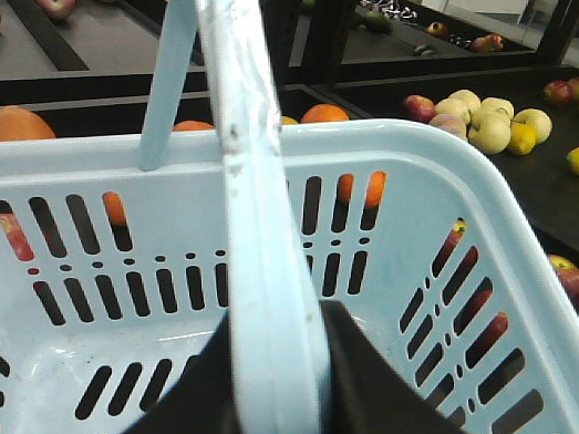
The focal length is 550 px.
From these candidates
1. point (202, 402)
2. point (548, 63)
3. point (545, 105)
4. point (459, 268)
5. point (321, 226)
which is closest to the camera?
point (202, 402)

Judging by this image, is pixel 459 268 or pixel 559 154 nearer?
pixel 459 268

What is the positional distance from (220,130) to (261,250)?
1.21 inches

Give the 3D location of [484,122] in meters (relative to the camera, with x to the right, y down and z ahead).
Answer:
(0.402, -0.196, 1.140)

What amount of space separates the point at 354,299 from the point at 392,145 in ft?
0.410

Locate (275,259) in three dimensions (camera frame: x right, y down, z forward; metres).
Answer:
(-0.003, 0.008, 0.097)

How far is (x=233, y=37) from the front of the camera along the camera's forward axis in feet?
0.414

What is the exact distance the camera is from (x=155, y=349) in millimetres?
345

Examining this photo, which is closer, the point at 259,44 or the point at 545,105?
the point at 259,44

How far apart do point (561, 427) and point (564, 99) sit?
1.496 meters

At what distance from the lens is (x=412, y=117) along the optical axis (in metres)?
1.172

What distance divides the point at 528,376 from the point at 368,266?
0.130 meters

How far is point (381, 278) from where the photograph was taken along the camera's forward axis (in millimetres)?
334

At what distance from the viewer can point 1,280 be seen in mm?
288

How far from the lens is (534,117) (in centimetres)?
121.6

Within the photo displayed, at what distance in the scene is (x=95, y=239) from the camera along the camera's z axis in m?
0.302

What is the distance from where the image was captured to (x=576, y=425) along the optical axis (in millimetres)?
191

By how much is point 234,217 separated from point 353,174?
0.598 ft

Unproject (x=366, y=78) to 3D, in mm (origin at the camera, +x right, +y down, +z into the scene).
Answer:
(186, -335, 1319)

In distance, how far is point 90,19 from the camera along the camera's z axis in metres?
1.349

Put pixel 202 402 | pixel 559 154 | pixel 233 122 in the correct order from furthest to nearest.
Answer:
pixel 559 154
pixel 233 122
pixel 202 402

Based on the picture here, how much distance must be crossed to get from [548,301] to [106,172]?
19.7cm

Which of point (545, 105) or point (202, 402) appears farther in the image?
point (545, 105)
